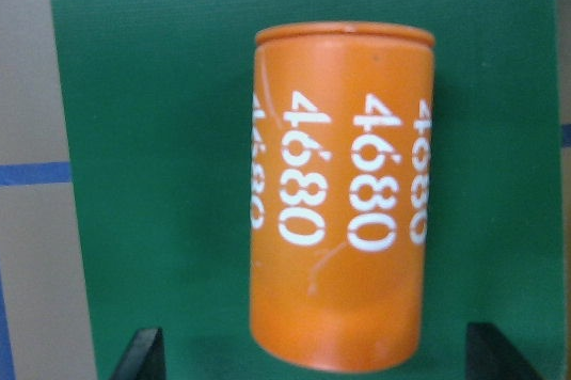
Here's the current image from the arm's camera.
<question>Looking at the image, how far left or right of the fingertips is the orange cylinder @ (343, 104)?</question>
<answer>0.4 centimetres right</answer>
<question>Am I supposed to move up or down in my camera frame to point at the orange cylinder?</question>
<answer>up</answer>
